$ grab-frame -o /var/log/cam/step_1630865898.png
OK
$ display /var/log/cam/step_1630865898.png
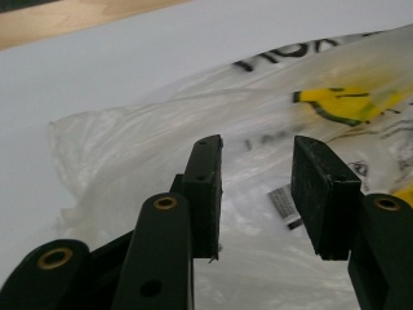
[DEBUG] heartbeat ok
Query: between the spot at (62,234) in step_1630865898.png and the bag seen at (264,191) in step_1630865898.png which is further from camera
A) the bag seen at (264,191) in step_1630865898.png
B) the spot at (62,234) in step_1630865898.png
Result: A
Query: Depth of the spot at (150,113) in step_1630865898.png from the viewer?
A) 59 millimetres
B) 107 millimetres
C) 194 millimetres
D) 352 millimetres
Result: C
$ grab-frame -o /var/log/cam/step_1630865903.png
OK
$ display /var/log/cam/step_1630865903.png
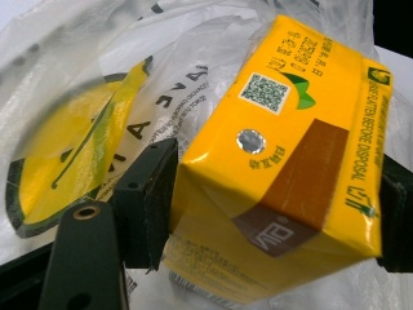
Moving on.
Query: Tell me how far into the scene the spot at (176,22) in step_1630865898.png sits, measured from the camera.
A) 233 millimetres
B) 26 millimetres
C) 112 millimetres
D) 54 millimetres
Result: A
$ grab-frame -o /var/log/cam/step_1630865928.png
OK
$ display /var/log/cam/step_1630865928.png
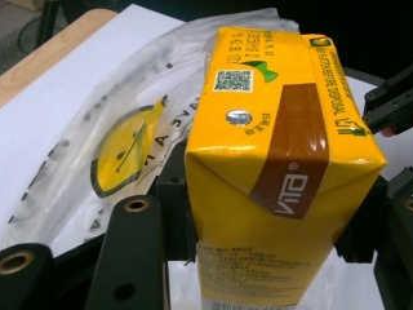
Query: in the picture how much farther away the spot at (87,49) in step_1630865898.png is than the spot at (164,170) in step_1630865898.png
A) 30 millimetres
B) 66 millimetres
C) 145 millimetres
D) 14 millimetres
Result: A
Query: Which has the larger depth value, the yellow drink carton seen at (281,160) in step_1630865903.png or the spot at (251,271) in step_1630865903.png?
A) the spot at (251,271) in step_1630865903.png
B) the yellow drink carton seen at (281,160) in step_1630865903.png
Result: A
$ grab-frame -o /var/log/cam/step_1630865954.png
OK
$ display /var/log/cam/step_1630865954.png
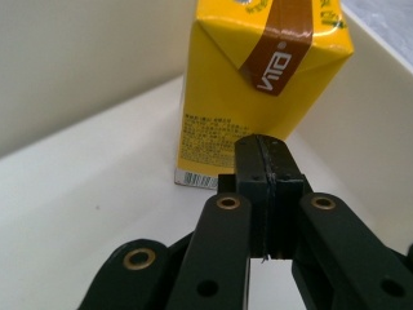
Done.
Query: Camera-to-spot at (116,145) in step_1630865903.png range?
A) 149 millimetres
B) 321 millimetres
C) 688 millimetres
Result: A
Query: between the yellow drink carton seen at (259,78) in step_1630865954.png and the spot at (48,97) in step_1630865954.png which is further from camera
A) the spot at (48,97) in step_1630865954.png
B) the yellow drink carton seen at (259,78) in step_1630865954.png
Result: A
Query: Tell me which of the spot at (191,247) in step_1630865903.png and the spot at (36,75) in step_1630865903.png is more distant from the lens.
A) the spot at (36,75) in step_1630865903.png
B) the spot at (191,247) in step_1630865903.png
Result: A
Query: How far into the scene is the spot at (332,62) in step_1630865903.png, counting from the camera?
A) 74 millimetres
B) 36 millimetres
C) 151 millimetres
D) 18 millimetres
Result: A
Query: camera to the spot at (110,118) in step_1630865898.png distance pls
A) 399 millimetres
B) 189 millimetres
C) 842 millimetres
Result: B
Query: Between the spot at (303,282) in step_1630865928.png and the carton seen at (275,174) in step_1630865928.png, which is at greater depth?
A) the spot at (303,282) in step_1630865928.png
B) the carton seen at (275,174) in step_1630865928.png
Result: A
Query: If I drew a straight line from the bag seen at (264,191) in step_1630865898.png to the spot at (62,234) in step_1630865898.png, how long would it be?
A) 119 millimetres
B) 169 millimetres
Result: A
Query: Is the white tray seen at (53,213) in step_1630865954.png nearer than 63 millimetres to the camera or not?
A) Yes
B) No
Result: B
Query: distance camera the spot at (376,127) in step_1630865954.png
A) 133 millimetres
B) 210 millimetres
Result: A
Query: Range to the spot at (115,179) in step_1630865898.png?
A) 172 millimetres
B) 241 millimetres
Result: A
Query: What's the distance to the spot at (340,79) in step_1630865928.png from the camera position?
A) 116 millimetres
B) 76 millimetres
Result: B
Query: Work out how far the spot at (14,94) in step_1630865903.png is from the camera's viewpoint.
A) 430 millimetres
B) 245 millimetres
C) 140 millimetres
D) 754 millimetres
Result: C
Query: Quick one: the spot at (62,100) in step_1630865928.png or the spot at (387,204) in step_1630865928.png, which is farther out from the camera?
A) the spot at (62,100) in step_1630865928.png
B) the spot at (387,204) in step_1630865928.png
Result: A
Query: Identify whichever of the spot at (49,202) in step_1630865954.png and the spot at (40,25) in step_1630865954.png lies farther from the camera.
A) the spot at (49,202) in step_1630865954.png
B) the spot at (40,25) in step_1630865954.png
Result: A
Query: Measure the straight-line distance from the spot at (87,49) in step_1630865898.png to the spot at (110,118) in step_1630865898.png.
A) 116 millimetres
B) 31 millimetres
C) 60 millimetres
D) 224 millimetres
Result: C
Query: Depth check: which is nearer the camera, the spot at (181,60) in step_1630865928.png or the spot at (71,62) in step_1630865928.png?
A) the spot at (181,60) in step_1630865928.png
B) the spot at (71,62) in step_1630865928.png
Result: A
